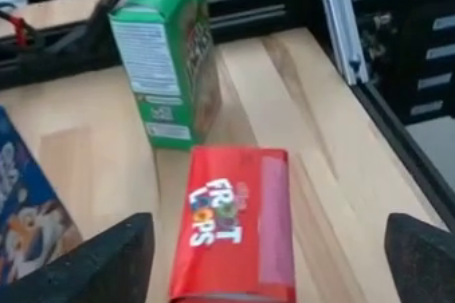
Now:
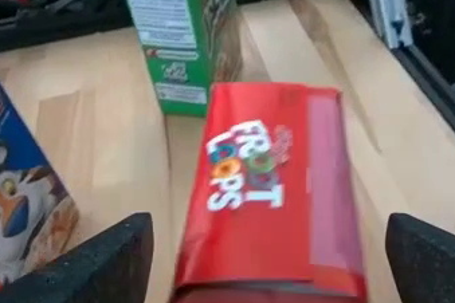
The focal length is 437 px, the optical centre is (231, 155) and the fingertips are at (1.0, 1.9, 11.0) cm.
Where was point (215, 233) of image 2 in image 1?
[195, 262]
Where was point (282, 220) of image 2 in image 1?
[240, 252]
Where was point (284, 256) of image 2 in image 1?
[241, 277]
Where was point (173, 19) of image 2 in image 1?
[160, 72]
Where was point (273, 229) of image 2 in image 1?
[234, 259]
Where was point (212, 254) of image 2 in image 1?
[194, 276]
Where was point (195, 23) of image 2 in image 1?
[179, 76]
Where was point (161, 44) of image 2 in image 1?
[150, 92]
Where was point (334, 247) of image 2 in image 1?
[275, 269]
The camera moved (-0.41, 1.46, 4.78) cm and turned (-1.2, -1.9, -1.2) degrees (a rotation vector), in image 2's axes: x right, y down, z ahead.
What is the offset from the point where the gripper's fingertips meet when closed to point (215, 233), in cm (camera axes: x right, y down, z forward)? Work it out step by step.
Match in image 1: (195, 262)
Lens distortion: small
Corrected for the turn = (195, 262) rotated by (1.2, 1.9, 1.2) degrees = (208, 251)
Shift in y = 251 - 233 = 18 px
Pixels from centre = 251 - 155 = 96 px
Depth = (focal length * move down - pixels from centre * move ahead) / shift = (437 * 1.46 - 96 * 4.78) / 18 = (638.02 - 458.88) / 18 = 179.14 / 18 = 10.0 cm
Right of the camera = (x - centre x) * depth / focal length = (215 - 231) * 10.0 / 437 = -0.4 cm
Down from the camera = (y - centre y) * depth / focal length = (233 - 155) * 10.0 / 437 = 1.8 cm
Offset = (right, down, depth) - fingertips = (-0.4, 1.8, 10.0) - (1.0, 1.9, 11.0) = (-1.4, -0.1, -1.0) cm
If I closed now, would that point be between the fingertips? yes
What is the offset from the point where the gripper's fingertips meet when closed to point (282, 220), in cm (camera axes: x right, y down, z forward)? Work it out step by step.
Match in image 1: (240, 252)
Lens distortion: small
Corrected for the turn = (240, 252) rotated by (1.2, 1.9, 1.2) degrees = (253, 243)
Shift in x = 253 - 282 = -29 px
Pixels from centre = 253 - 231 = 22 px
Depth = (focal length * move right - pixels from centre * move ahead) / shift = (437 * (-0.41) - 22 * 4.78) / (-29) = (-179.17 - 105.16) / (-29) = -284.33 / (-29) = 9.8 cm
Right of the camera = (x - centre x) * depth / focal length = (282 - 231) * 9.8 / 437 = 1.1 cm
Down from the camera = (y - centre y) * depth / focal length = (220 - 155) * 9.8 / 437 = 1.5 cm
Offset = (right, down, depth) - fingertips = (1.1, 1.5, 9.8) - (1.0, 1.9, 11.0) = (0.1, -0.4, -1.2) cm
If I closed now, would that point be between the fingertips? yes
